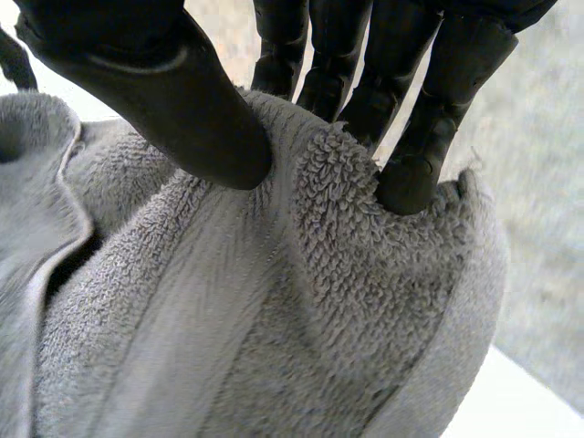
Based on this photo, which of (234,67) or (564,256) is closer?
(564,256)

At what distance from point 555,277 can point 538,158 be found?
160 millimetres

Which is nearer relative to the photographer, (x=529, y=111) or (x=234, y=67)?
(x=529, y=111)

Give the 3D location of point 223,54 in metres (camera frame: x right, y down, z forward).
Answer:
(-0.138, -0.341, 0.755)

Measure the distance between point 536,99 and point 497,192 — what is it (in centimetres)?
12.7

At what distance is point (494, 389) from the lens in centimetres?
43.0

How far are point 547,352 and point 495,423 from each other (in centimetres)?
18.1

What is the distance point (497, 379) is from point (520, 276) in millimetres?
142

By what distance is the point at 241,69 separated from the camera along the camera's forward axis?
0.731 metres

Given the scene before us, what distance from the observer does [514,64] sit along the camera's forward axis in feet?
1.549

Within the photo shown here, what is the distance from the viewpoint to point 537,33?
455 millimetres

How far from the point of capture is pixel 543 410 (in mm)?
442

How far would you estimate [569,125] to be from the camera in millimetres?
448

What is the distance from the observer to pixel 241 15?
0.716m

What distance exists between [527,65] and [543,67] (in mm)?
18

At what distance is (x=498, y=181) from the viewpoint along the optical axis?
1.634 feet

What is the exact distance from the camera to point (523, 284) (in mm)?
495

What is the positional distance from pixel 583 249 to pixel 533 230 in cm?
5.8

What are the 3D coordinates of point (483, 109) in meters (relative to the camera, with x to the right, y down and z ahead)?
(0.271, -0.150, 0.498)

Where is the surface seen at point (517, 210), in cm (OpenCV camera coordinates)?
(31.4, -0.8, 48.9)
